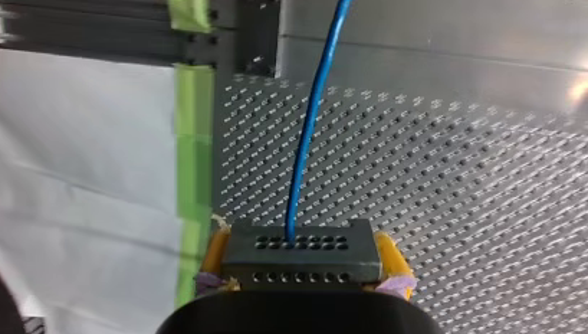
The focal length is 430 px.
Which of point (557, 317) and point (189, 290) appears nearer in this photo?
point (557, 317)

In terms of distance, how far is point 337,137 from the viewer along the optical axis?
53.3 centimetres

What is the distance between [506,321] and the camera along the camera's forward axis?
0.544 m

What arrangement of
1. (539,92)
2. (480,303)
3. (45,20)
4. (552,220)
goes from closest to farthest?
(539,92) < (552,220) < (480,303) < (45,20)

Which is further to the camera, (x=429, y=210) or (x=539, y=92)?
(x=429, y=210)

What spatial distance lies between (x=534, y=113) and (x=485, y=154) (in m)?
0.066

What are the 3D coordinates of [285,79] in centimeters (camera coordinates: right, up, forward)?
(-1.0, 10.6, 53.0)

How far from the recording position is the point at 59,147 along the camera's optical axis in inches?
25.24

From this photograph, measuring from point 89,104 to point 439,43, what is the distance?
46.2 cm

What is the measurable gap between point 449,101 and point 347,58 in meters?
0.126

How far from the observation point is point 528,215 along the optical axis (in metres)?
0.503

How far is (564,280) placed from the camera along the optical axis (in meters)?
0.512

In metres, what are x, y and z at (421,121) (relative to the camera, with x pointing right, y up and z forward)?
(0.149, 0.052, 0.504)

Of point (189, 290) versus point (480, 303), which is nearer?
point (480, 303)

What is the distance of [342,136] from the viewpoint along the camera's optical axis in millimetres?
531

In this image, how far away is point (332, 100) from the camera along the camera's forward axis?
0.522m

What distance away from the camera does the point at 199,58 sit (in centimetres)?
54.8

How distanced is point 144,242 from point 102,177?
113mm

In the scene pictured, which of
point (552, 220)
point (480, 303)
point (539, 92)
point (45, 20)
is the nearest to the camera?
point (539, 92)

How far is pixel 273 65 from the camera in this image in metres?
0.523

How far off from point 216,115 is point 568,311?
1.639ft

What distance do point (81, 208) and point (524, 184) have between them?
24.15 inches

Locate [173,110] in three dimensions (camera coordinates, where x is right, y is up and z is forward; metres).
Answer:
(-0.159, 0.075, 0.576)
